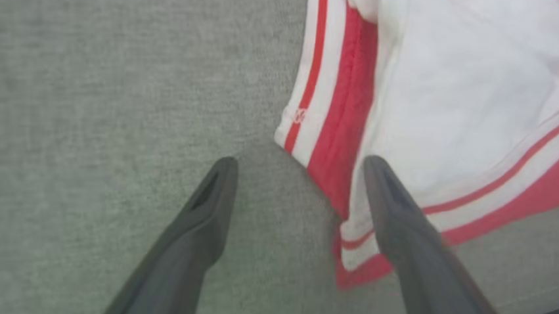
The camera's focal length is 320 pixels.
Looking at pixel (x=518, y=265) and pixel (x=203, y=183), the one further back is pixel (x=518, y=265).
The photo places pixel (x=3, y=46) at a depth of twelve centimetres.
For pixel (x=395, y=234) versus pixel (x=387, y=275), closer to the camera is pixel (x=395, y=234).
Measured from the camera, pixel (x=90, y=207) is twelve centimetres away.
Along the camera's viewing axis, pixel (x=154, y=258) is seven centimetres out.
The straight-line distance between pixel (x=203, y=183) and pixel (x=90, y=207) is five centimetres.
